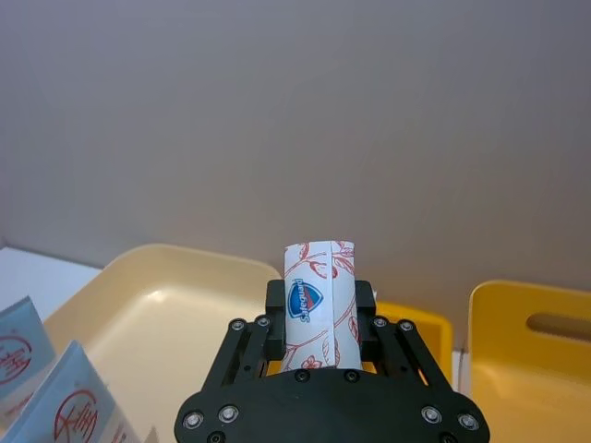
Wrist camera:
**Question:** the depth at pixel (336, 33)? Reply in plain English.
**Answer:** Pixel (336, 33) has a depth from the camera of 282 mm.

**Question:** Give me the depth of pixel (416, 215). Reply in plain English.
**Answer:** The depth of pixel (416, 215) is 347 mm.

**Question:** How far from pixel (376, 138) is pixel (336, 33)? Reply in plain English.
**Answer:** Pixel (336, 33) and pixel (376, 138) sit about 91 mm from each other.

**Question:** What's the depth of pixel (257, 150) in this frame? Reply in plain English.
**Answer:** Along the camera's viewing axis, pixel (257, 150) is 368 mm out.

**Question:** For this photo, is pixel (354, 360) or pixel (305, 173) closer to the camera? Reply in plain English.
**Answer:** When pixel (354, 360) and pixel (305, 173) are compared by distance to the camera, the closer is pixel (354, 360).

